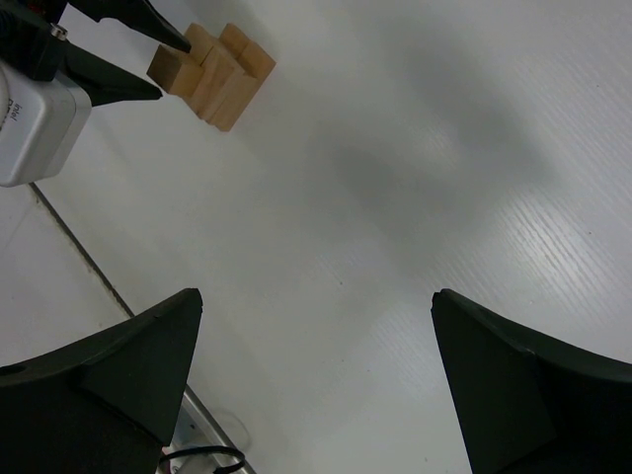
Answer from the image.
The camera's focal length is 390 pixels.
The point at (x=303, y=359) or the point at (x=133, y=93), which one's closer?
the point at (x=133, y=93)
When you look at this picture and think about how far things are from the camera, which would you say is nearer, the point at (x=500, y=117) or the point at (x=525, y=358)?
the point at (x=525, y=358)
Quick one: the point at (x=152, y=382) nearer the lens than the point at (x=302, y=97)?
yes
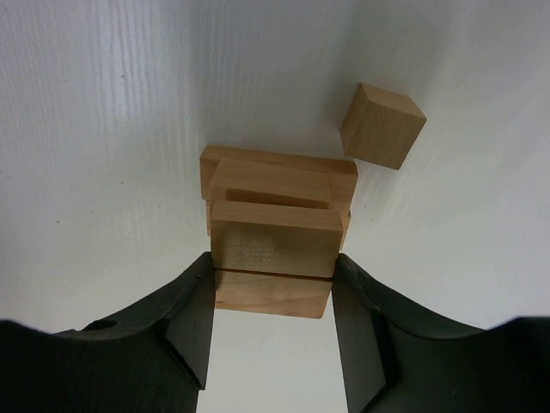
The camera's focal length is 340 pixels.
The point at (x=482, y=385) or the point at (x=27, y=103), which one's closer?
the point at (x=482, y=385)
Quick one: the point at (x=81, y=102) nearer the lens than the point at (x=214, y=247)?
no
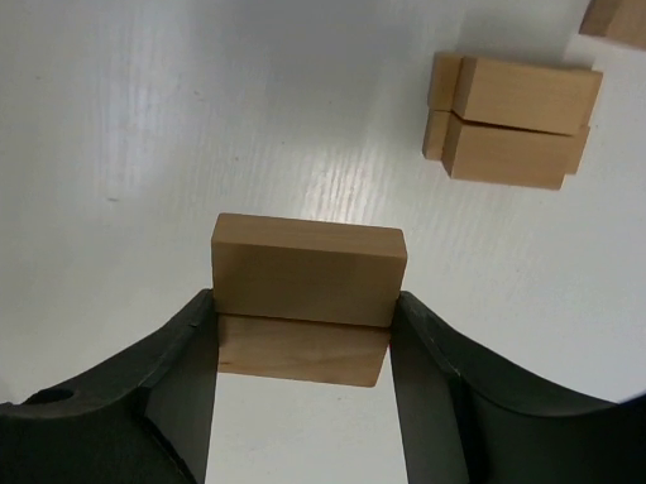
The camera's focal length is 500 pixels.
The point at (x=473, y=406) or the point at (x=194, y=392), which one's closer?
the point at (x=473, y=406)
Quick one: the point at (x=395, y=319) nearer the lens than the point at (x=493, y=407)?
no
